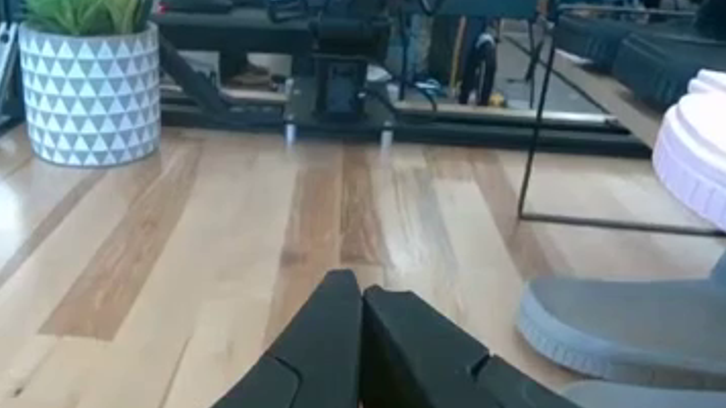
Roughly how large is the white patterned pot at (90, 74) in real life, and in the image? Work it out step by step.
Physical size ≈ 12.3 cm
Opposite edges: (26, 97), (158, 95)
Size in the image = √((158 − 26)² + (97 − 95)²) = 132 px
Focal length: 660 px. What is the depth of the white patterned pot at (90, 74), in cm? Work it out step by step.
Depth = focal length × physical size ÷ size in the image = 660 × 12.3 ÷ 132 = 61.5 cm
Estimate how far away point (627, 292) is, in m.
0.411
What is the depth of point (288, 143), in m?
0.730
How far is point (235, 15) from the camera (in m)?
1.097
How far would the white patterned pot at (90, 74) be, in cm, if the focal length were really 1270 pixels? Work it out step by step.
Depth = focal length × physical size ÷ size in the image = 1270 × 12.3 ÷ 132 = 118.3 cm
